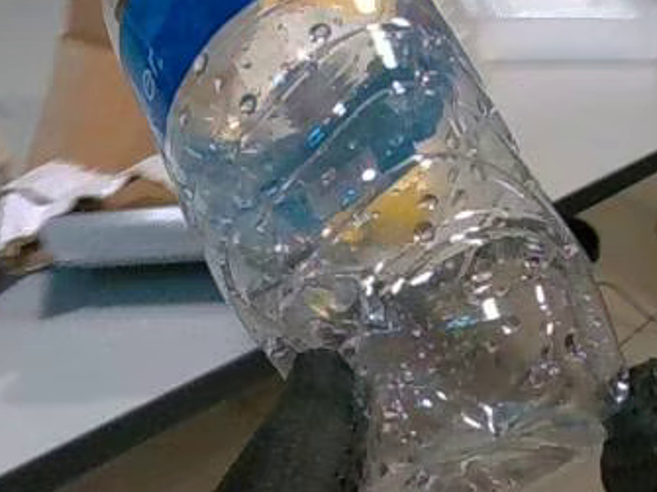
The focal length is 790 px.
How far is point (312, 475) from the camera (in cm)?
7.4
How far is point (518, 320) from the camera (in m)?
0.102
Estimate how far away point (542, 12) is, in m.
0.528
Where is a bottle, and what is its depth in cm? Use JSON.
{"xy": [365, 208], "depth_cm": 10.7}
